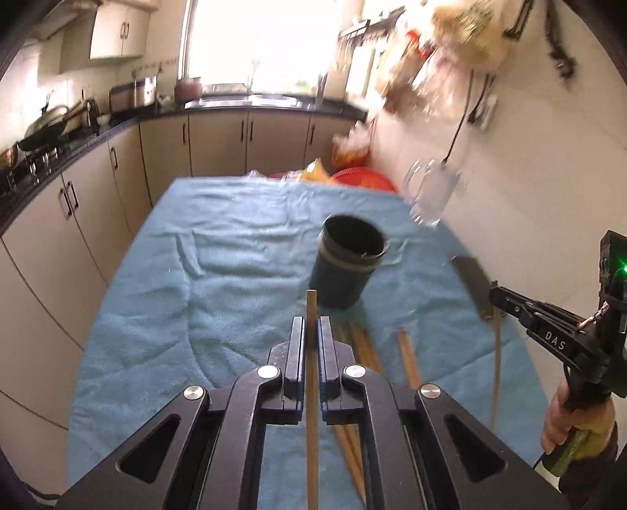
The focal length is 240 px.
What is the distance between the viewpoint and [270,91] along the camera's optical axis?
156.8 cm

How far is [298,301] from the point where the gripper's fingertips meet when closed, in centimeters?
19.4

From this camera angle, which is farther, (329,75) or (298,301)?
(329,75)

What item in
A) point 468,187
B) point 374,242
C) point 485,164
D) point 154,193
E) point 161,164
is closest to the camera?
point 374,242

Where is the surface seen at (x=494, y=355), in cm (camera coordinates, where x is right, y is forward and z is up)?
(29.9, 28.9, -15.4)

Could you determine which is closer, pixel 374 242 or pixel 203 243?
pixel 374 242

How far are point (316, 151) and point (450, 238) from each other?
1.145 m

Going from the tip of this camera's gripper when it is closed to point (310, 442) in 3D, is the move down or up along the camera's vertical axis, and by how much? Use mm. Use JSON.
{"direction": "down", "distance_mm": 66}

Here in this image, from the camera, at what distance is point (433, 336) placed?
1.017 ft

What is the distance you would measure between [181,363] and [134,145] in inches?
59.56

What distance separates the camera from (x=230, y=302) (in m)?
0.301

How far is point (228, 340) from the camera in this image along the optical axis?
26.1 cm

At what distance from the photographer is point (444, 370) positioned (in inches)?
10.58

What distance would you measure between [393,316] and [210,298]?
0.256 m

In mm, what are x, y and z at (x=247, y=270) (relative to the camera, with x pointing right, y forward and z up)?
(-95, 347, -13)

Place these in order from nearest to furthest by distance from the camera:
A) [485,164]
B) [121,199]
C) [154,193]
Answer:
[485,164], [121,199], [154,193]

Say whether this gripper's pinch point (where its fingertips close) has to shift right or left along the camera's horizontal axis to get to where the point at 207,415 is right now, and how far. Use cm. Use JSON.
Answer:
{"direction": "left", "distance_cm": 2.9}

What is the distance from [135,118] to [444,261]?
1.703 metres

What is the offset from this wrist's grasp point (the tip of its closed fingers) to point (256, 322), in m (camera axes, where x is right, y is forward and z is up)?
(-0.068, 0.157, -0.041)

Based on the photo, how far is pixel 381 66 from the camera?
86.8cm

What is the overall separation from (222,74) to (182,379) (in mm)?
2117

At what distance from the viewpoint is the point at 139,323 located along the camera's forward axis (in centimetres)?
24.4

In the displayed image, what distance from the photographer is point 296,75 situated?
59.56 inches

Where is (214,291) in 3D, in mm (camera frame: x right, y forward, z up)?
(-132, 308, -41)

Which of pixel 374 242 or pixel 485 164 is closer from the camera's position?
pixel 374 242

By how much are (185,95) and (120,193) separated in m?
0.855

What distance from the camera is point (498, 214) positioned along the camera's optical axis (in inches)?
19.71
